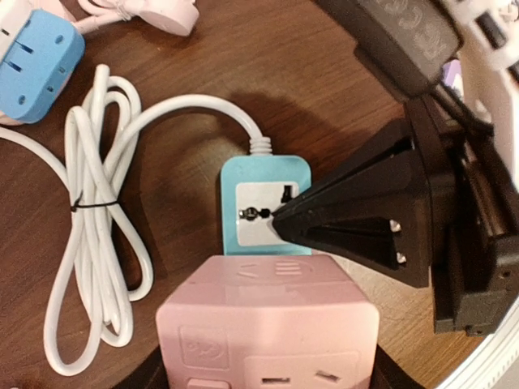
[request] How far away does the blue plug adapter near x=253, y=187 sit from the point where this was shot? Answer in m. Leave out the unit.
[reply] 0.142
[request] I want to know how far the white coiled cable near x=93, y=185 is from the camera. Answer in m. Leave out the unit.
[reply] 0.134
